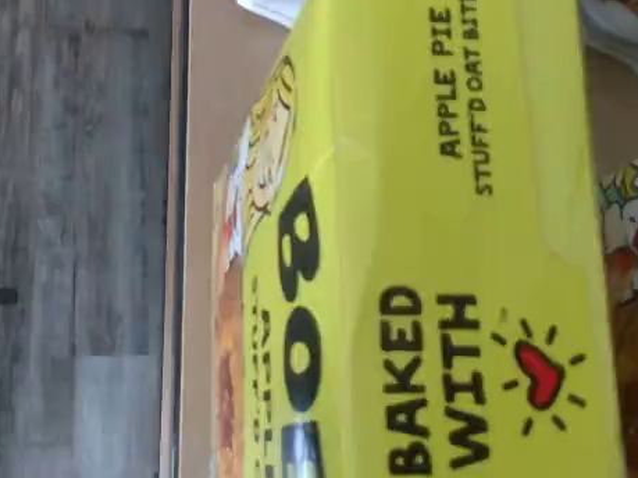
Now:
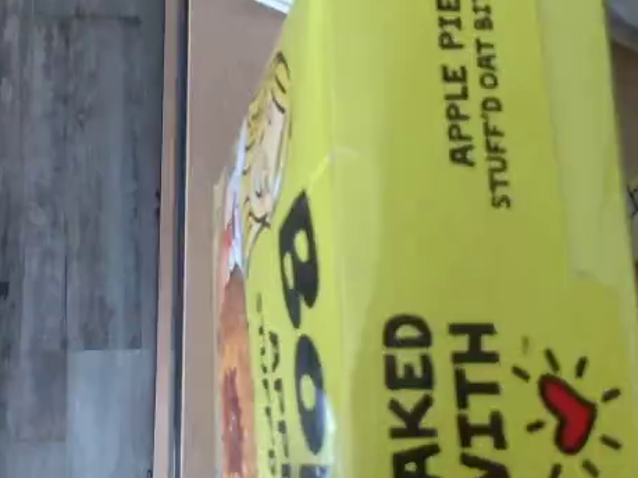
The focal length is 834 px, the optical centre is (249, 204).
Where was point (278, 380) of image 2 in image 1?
[267, 353]
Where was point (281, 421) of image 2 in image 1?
[267, 390]
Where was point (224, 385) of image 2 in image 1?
[220, 368]
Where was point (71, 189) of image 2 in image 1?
[80, 198]
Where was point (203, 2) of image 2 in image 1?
[203, 12]
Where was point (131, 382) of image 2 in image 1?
[138, 388]
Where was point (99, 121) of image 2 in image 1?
[107, 132]
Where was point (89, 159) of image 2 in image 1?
[98, 168]
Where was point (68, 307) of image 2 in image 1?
[77, 314]
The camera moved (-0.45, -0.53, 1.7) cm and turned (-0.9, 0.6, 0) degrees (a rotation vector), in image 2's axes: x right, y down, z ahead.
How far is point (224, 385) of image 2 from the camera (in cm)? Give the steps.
Match in image 1: (220, 368)
Lens distortion: small
With the camera's turn undone = (220, 368) rotated by (0.9, -0.6, 0) degrees = (211, 354)
Parallax in y = 354 - 385 = -31 px
Pixels from centre = 354 - 204 = 150 px
Depth = (focal length * move down - pixels from centre * move ahead) / parallax = (834 * (-0.53) - 150 * 1.7) / (-31) = (-442.02 - 255) / (-31) = -697.02 / (-31) = 22.5 cm
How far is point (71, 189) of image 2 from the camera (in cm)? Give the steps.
Match in image 1: (80, 198)
Lens distortion: small
With the camera's turn undone = (80, 198) rotated by (0.9, -0.6, 0) degrees = (71, 185)
Parallax in y = 185 - 189 = -4 px, too small to triangulate
Depth by eye ≈ 100.7 cm
